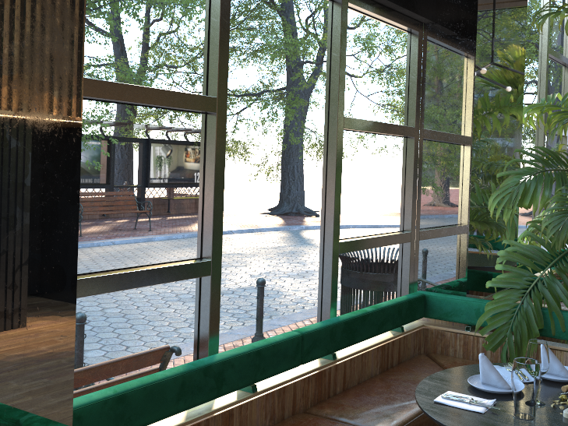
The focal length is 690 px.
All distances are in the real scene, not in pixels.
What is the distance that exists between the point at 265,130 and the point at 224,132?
0.36m

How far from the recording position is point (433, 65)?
450cm

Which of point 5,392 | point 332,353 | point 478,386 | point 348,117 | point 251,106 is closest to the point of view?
point 5,392

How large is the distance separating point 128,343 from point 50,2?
139 cm

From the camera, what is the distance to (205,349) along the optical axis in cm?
307

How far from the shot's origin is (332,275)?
3817mm

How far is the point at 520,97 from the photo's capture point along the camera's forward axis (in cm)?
509

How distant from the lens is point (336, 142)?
376 centimetres

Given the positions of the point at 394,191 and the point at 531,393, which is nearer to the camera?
the point at 531,393

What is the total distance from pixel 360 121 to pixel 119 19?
1714 millimetres

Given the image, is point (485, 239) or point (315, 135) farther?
point (485, 239)

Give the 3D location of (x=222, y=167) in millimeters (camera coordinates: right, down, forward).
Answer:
(-266, -198, 3037)

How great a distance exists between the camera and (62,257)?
1978 millimetres

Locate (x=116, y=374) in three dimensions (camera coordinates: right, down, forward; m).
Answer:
(-0.63, 0.61, 2.74)

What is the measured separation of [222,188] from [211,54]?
581 mm

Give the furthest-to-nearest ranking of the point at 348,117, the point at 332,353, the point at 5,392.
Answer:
the point at 348,117, the point at 332,353, the point at 5,392

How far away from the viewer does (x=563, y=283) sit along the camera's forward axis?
4.37m

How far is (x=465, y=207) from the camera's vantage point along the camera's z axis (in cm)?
441

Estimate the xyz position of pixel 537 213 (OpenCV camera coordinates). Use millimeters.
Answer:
(2633, 4, 7018)

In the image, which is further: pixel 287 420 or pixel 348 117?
pixel 348 117

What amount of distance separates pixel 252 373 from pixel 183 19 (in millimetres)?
1538

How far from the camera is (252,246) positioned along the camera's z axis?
3.33m

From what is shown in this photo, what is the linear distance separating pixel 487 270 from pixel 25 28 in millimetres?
3665
